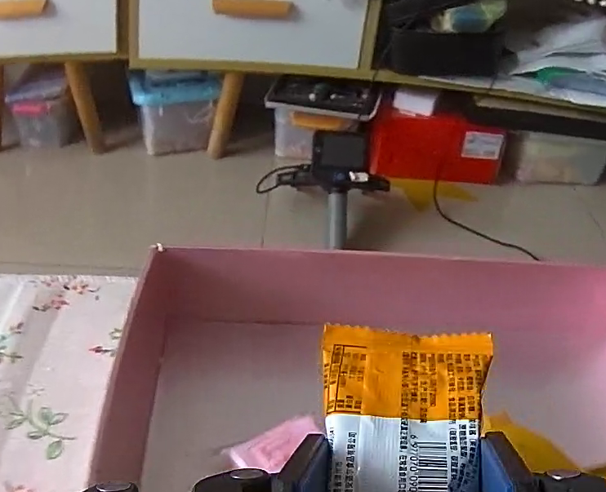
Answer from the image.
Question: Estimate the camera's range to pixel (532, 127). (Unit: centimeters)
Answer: Approx. 103.9 centimeters.

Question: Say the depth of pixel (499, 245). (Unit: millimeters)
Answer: Approx. 958 millimeters.

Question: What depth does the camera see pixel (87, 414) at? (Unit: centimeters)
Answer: Approx. 25.6 centimeters.

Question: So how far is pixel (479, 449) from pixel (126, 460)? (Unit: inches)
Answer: Approx. 5.6 inches.

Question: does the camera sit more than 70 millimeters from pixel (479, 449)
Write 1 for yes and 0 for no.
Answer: 1

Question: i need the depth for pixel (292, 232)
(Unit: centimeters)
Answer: Approx. 95.9 centimeters.

